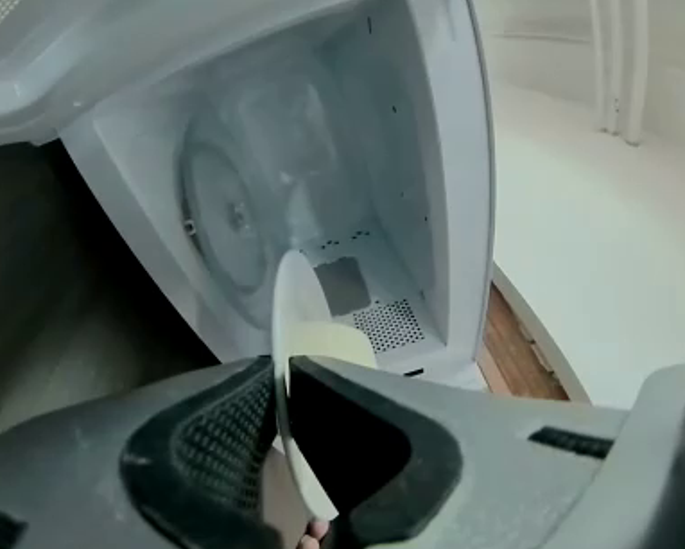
How much farther away does the point at (198,110) sit than the point at (178,250), in mm? -> 59mm.
How much farther away does the point at (207,112) sit than the point at (130,51), in mm? -> 188mm.
How much farther away does the point at (339,72) sit than the point at (131,34), in mm? -> 228mm.
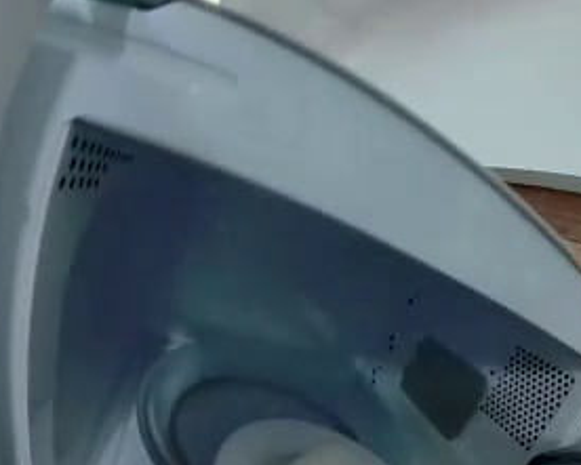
How much farther away does the point at (398,59) sit than the point at (556,293), in mm? -> 1946mm.
How much farther away does the point at (222,205) sit than the point at (489,188), in mm? -> 237mm.
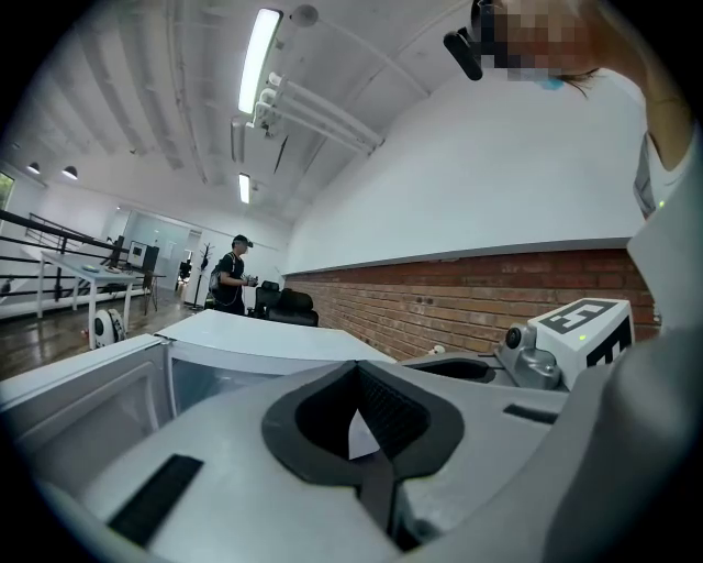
How much farther away does the point at (247,229) sit than the point at (331,230), in mm? -> 2098mm.
How much farther away does the point at (320,229) sit than the point at (415,267), in mm? -> 1464mm.
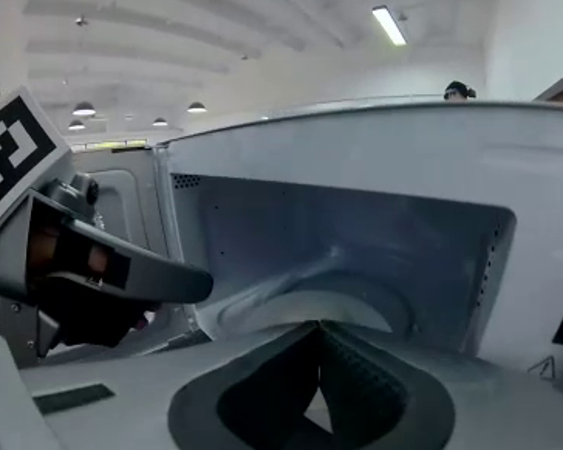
How much farther away does the point at (325,56) sit than the point at (446,61), in mm? -> 1143mm.
How much farther away does the point at (376,48) sit than the point at (371,252), in mm? -> 3279mm.
